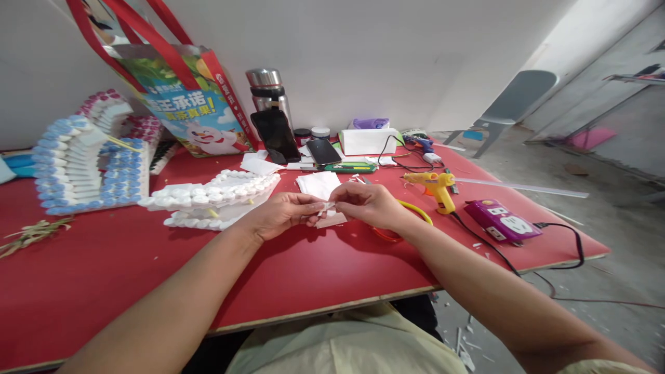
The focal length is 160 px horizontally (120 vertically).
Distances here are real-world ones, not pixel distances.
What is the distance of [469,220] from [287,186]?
0.393 metres

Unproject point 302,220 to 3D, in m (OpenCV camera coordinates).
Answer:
(-0.049, 0.077, 0.279)

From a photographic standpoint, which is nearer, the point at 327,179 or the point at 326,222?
the point at 326,222

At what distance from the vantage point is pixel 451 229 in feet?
0.977

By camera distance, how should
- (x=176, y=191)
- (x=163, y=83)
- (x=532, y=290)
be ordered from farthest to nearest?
(x=163, y=83) > (x=176, y=191) > (x=532, y=290)

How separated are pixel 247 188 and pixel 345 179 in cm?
21.8

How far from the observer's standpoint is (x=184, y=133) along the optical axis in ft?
1.234

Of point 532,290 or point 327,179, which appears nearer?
point 532,290

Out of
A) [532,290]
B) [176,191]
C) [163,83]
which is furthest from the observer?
[163,83]

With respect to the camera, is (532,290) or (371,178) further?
(371,178)

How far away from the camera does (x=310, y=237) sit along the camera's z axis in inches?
11.07

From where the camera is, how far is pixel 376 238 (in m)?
0.280

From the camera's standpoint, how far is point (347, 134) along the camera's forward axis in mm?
449

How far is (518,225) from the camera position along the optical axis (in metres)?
0.275

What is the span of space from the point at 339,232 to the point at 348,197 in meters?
0.093

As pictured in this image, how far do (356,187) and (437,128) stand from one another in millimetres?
624

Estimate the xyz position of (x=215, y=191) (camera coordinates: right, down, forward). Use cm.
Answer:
(-19.9, 1.0, 27.8)

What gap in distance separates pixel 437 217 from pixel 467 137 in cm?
260.4

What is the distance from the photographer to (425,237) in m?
0.207

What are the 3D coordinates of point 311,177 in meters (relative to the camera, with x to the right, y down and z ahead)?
(-0.047, -0.030, 0.383)

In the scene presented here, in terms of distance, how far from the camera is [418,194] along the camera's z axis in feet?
1.205

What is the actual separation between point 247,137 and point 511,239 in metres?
0.633

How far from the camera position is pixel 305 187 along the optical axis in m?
0.356
